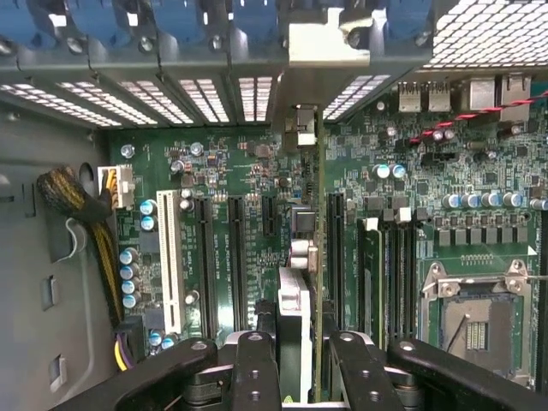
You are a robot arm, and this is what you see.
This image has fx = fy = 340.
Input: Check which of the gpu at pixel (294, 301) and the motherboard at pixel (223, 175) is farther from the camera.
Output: motherboard
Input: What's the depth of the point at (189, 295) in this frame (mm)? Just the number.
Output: 203
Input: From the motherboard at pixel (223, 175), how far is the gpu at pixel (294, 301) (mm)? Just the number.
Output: 106
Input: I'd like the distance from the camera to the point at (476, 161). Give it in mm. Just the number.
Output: 214
